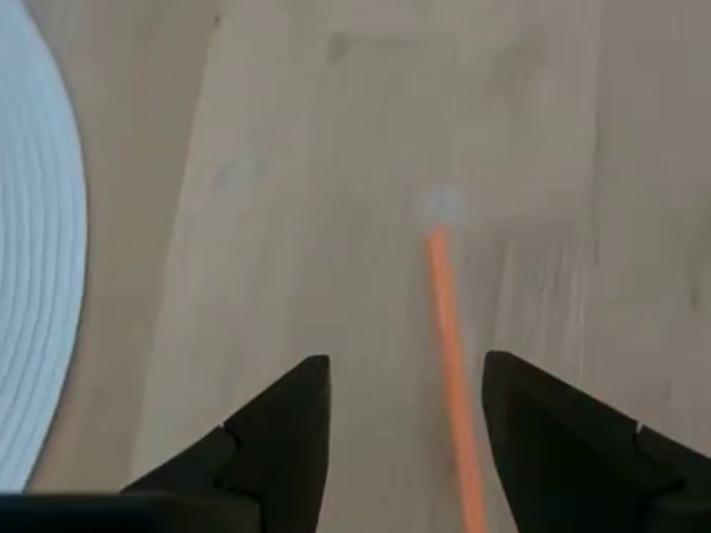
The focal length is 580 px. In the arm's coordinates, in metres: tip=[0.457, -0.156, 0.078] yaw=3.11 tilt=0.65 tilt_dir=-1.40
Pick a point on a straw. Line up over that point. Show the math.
Straw: pixel (450, 372)
Spot straight below the gripper: (416, 398)
Gap right in the picture: about 0.010 m
Gap up in the picture: about 0.007 m
Picture right, in the arm's axes = (cos(yaw), sin(yaw)) = (cos(3.11), sin(3.11)) = (-1.000, 0.032)
Picture up, in the arm's axes = (-sin(yaw), cos(yaw)) = (-0.032, -1.000)
Move = gap right * picture right + gap up * picture up = 0.010 * (-1.000, 0.032) + 0.007 * (-0.032, -1.000) = (-0.010, -0.007) m
New position = tip + move = (0.457, -0.156) + (-0.010, -0.007) = (0.447, -0.163) m
Distance to move = sqrt((-0.010)^2 + (-0.007)^2) = 0.012 m
Already lined up (within 0.02 m)? 0.012 < 0.02, so yes
